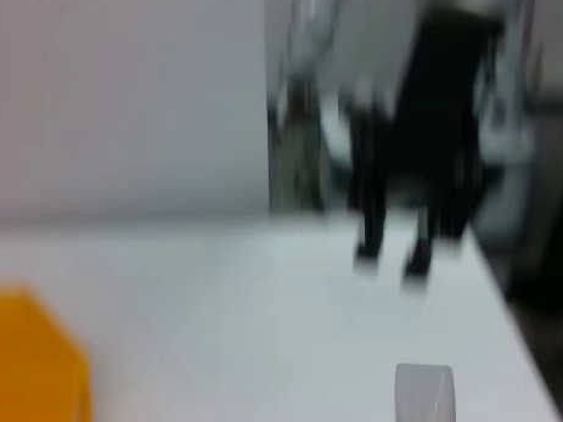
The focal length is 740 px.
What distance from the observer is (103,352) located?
46.1cm

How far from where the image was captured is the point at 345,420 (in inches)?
16.58

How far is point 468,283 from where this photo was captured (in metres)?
0.48

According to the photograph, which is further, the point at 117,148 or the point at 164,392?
the point at 117,148

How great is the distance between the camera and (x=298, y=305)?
1.558ft

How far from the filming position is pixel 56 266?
517 millimetres

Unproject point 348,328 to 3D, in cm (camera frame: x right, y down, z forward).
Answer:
(4.1, 7.3, 46.1)

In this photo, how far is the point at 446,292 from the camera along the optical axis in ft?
1.55

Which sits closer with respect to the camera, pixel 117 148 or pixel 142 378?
pixel 142 378

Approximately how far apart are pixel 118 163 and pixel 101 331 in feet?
0.59

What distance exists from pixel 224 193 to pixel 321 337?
0.18 m

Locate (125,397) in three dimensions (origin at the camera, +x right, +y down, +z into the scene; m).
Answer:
(-0.093, 0.111, 0.438)

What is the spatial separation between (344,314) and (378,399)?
0.200 ft

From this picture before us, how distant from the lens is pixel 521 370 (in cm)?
43.6

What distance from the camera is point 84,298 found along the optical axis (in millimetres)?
493

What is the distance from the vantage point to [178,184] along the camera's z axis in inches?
23.84

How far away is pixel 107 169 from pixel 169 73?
96mm

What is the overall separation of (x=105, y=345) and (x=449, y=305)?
0.713 feet

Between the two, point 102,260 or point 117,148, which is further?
point 117,148

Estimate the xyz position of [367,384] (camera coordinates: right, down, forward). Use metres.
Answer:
(0.050, 0.102, 0.435)

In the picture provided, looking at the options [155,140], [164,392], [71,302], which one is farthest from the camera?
[155,140]

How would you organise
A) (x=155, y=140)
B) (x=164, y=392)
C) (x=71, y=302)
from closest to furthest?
(x=164, y=392)
(x=71, y=302)
(x=155, y=140)

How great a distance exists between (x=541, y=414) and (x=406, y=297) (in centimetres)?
10.2
